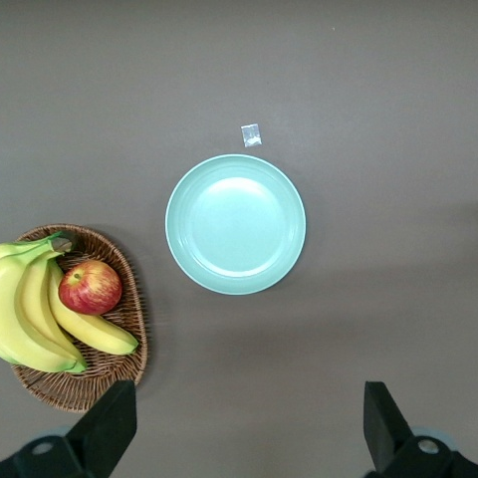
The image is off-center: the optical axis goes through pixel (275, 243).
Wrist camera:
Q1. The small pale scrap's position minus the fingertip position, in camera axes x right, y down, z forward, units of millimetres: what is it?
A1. (-25, -215, 389)

